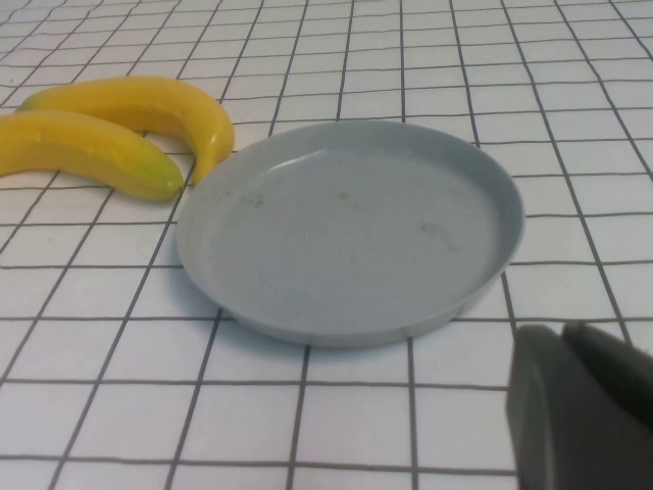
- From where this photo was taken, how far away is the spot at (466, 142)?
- About 15.0 in.
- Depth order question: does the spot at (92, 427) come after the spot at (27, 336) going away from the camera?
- Nope.
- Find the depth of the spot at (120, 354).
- Roughly 11.9 in.
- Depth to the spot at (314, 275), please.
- Estimated at 13.0 in.
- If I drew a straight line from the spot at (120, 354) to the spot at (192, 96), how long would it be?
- About 8.0 in, straight-line.
